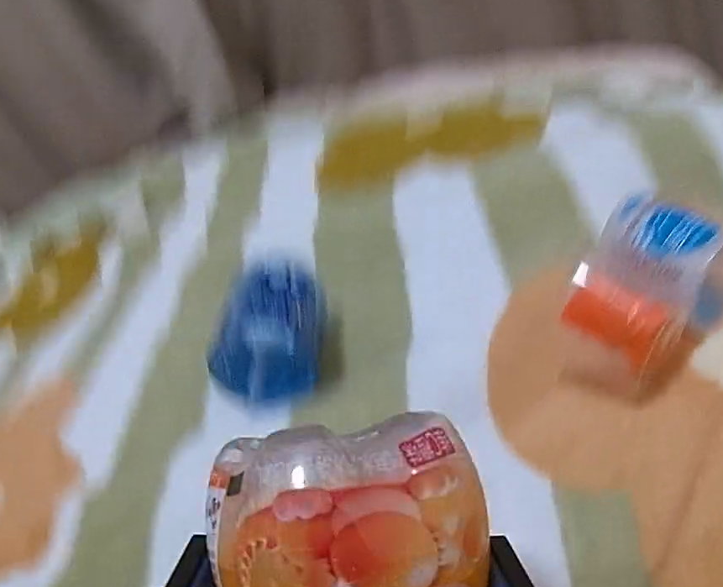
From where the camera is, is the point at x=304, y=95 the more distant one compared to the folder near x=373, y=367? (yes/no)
I don't see the folder anywhere in the frame.
The orange printed plastic cup near x=355, y=516 or the point at x=343, y=130: which one is farther away from the camera?
That's the point at x=343, y=130.
